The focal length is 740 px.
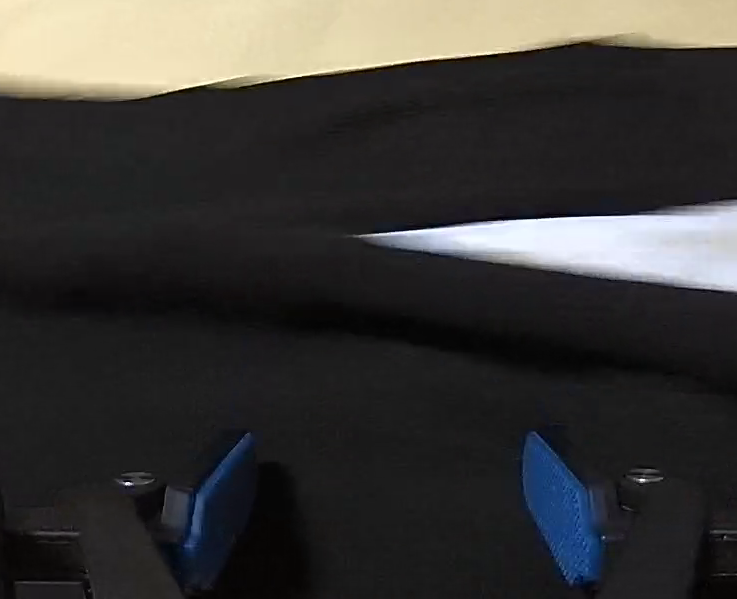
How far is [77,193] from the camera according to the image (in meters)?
0.30

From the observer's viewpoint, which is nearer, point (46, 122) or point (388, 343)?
point (388, 343)

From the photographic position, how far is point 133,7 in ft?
1.49

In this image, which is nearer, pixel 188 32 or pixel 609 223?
pixel 609 223

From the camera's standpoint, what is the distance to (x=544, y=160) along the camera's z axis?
26.0 centimetres

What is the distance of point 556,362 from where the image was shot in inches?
6.56

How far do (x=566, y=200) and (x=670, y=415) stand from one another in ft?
0.35

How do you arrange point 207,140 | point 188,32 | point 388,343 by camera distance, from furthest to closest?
point 188,32, point 207,140, point 388,343

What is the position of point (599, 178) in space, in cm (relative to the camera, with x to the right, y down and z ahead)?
(7.9, -4.1, 24.9)

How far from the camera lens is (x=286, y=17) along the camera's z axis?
0.41 metres

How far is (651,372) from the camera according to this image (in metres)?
0.16

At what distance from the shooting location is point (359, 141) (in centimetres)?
29.0

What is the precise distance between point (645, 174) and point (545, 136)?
1.64 inches

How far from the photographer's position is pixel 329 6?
41.2 centimetres

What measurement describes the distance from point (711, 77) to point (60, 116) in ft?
1.02

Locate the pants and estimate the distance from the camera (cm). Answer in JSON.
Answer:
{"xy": [376, 335], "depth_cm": 17.6}

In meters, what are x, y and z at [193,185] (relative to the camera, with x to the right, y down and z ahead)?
(-0.068, -0.044, 0.286)

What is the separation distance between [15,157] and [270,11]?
0.17m
